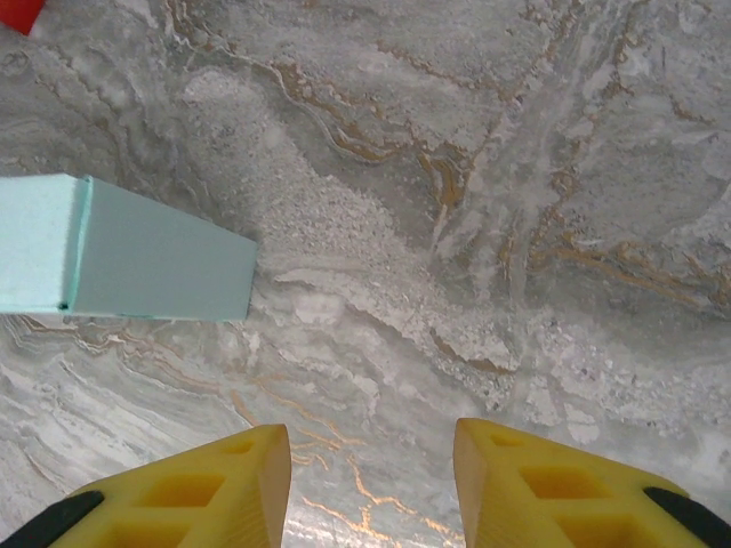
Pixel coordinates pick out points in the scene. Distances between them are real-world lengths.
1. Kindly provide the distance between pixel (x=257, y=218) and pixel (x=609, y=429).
distance from pixel (x=257, y=218) to pixel (x=609, y=429) is roughly 18.6 cm
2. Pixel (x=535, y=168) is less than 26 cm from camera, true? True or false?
True
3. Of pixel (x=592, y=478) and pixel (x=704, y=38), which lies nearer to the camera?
Between pixel (x=704, y=38) and pixel (x=592, y=478), the nearer to the camera turns out to be pixel (x=592, y=478).
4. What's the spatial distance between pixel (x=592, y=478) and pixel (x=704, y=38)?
The 3D distance between pixel (x=592, y=478) and pixel (x=704, y=38) comes to 20.6 cm.
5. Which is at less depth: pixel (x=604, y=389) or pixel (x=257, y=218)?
Comparing how far pixel (x=604, y=389) and pixel (x=257, y=218) are from the camera, the nearer is pixel (x=604, y=389).
